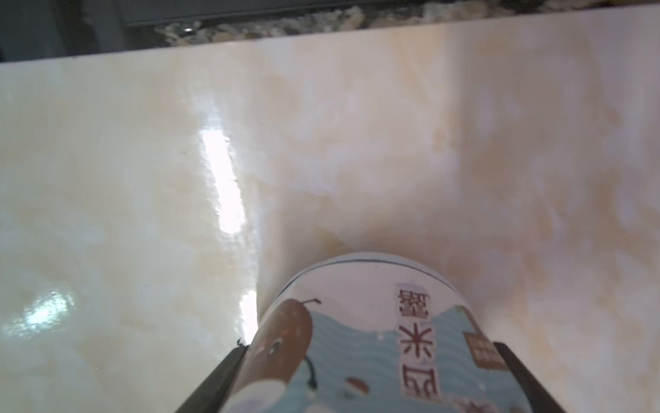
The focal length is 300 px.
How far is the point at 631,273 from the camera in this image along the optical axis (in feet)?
0.318

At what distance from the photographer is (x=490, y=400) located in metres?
0.058

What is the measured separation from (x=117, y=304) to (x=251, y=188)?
2.40 inches

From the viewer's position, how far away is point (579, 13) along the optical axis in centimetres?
7.3

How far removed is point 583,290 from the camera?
0.100 meters

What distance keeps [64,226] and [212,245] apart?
44mm

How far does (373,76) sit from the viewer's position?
0.083 meters

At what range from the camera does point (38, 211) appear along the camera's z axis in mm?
102

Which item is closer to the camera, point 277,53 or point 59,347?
point 277,53

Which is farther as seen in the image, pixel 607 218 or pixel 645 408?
pixel 645 408

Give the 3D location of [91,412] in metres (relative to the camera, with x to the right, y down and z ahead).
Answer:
(-0.088, 0.072, 0.127)

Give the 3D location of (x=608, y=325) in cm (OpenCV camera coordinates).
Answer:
(10.8, 4.3, 10.4)

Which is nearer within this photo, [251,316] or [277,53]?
[277,53]

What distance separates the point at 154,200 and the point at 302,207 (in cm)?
4.5

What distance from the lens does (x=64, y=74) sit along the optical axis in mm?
89

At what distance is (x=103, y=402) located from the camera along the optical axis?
125mm
